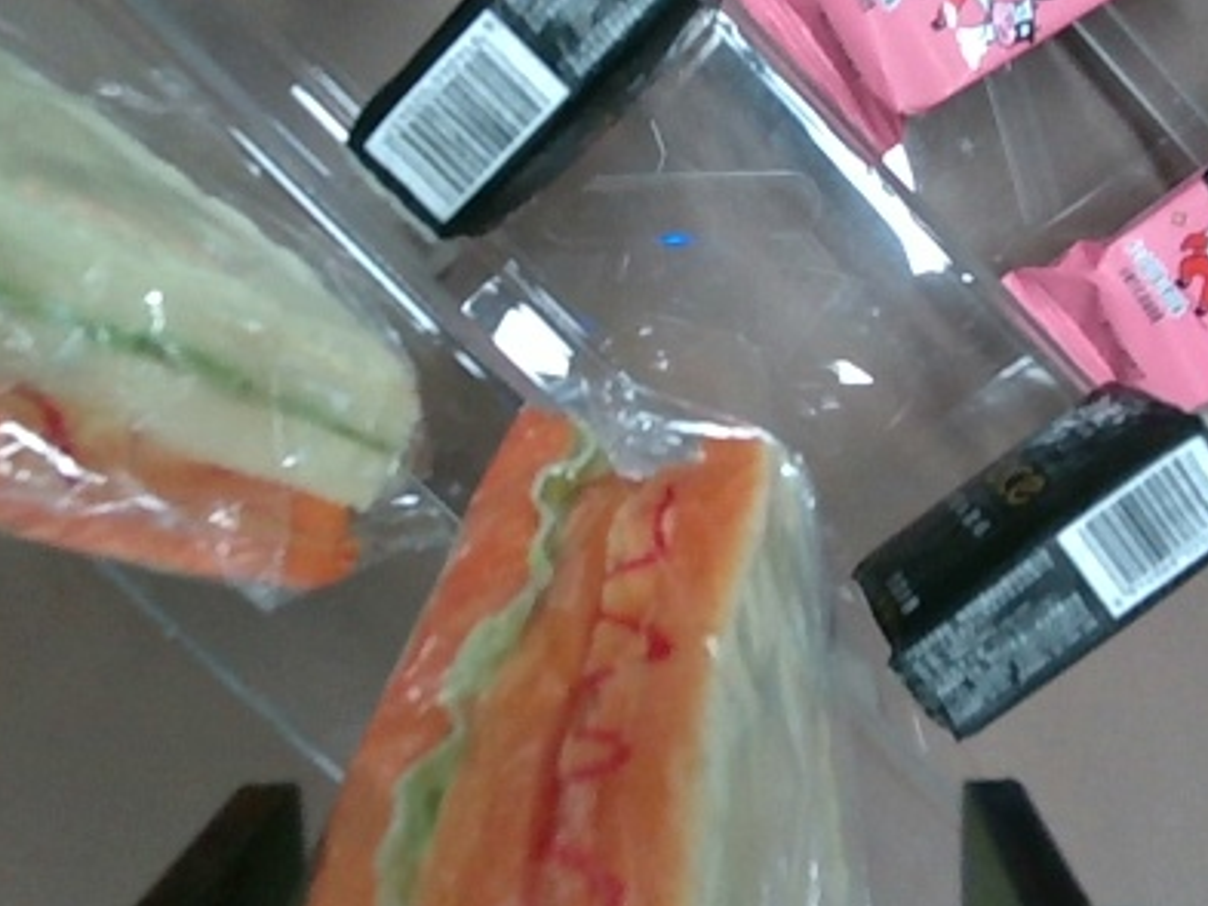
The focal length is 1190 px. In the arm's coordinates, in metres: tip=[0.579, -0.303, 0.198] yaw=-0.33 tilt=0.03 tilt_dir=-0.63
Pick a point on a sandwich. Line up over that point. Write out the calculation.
Sandwich: at (600, 821)
Where the gripper would land: (643, 798)
Offset right in the image ≈ -0.004 m
Offset up in the image ≈ 0.010 m
Image right, in the arm's axes = (cos(yaw), sin(yaw)) = (cos(-0.33), sin(-0.33)) = (0.946, -0.324)
Image up, in the arm's axes = (-sin(yaw), cos(yaw)) = (0.324, 0.946)
Move = offset right * image right + offset up * image up = -0.004 * (0.946, -0.324) + 0.010 * (0.324, 0.946) = (-0.001, 0.011) m
Target = tip + move = (0.579, -0.303) + (-0.001, 0.011) = (0.578, -0.292) m
Distance to move = sqrt((-0.001)^2 + 0.011^2) = 0.011 m
Lined up already (within 0.02 m)? 0.011 < 0.02, so yes
